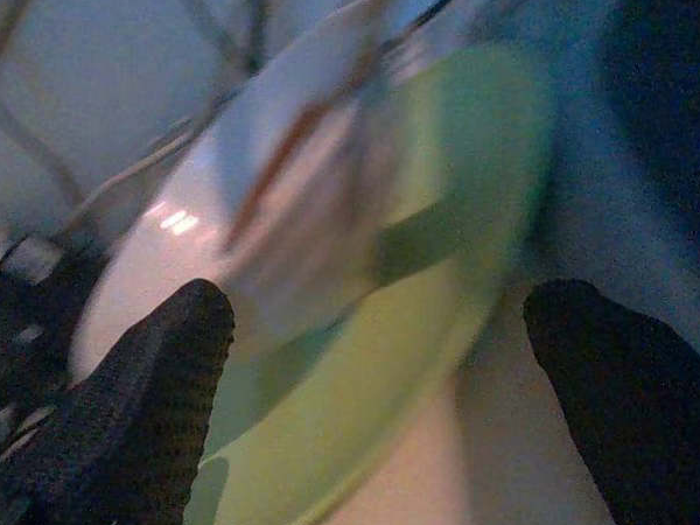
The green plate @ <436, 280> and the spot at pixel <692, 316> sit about 66 millimetres from each other.
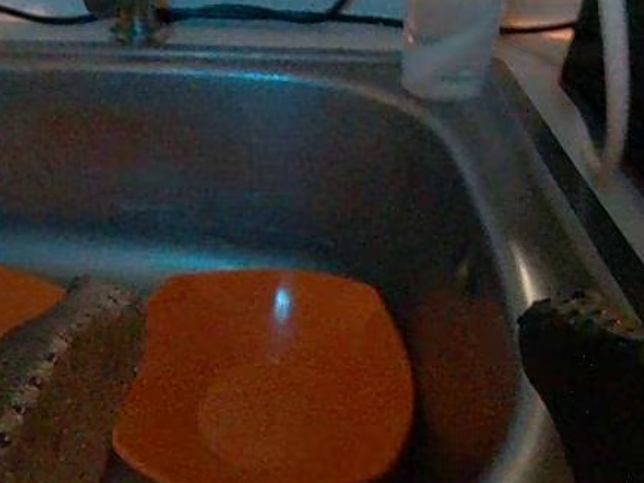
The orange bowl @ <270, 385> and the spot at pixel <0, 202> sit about 263 millimetres from each other.
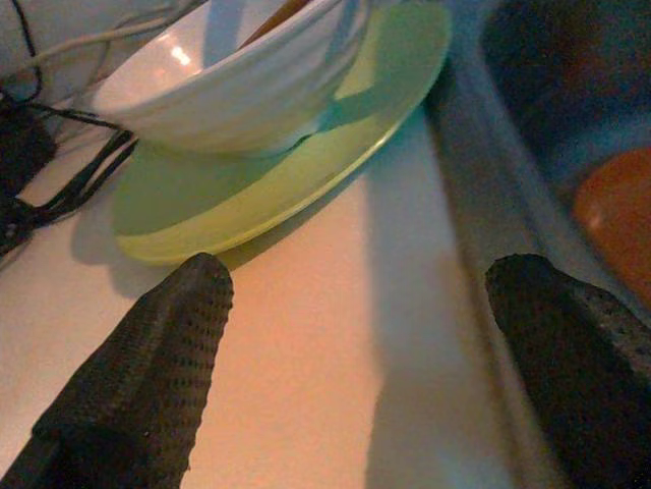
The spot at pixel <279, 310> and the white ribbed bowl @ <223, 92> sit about 86 millimetres from each other.
